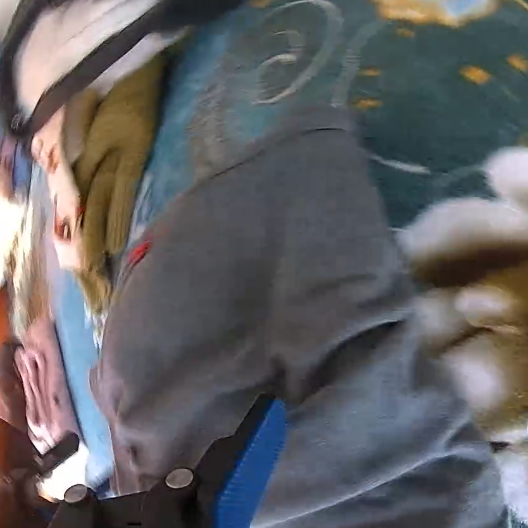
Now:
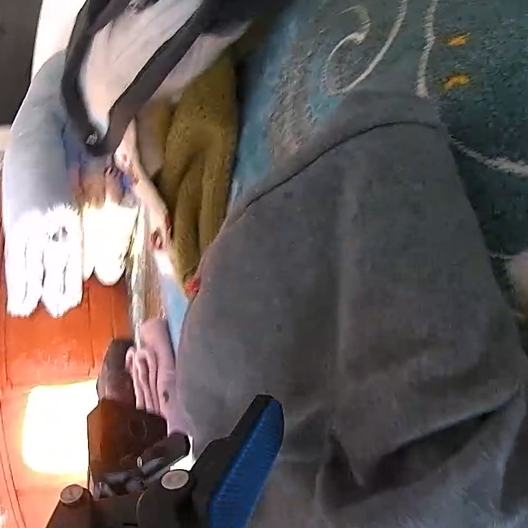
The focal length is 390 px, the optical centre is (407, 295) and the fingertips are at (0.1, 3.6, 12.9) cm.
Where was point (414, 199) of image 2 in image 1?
[338, 184]
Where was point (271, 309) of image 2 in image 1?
[216, 268]
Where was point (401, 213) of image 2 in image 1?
[328, 194]
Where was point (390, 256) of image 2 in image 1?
[320, 223]
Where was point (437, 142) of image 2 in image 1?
[356, 145]
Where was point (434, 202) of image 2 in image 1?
[352, 187]
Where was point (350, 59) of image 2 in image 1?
[275, 76]
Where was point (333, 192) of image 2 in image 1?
[273, 178]
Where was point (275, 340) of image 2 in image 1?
[218, 293]
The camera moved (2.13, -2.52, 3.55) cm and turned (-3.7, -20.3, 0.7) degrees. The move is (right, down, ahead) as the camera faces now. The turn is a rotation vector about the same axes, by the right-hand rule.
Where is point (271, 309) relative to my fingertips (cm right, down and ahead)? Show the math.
Match in image 1: (216, 268)
Lens distortion: too large to triangulate
Depth by eye ≈ 13.5 cm
Right of the camera ≈ -4.9 cm
Down from the camera ≈ 0.5 cm
Offset = (right, down, depth) - fingertips = (-4.9, 0.5, 13.5) - (0.1, 3.6, 12.9) = (-5.0, -3.1, 0.6) cm
Would the fingertips close on that exact spot? no
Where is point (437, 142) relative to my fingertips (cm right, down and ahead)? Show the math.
Match in image 1: (356, 145)
Lens distortion: too large to triangulate
Depth by eye ≈ 11.5 cm
Right of the camera ≈ 0.9 cm
Down from the camera ≈ -4.8 cm
Offset = (right, down, depth) - fingertips = (0.9, -4.8, 11.5) - (0.1, 3.6, 12.9) = (0.8, -8.4, -1.4) cm
Would the fingertips close on that exact spot? no
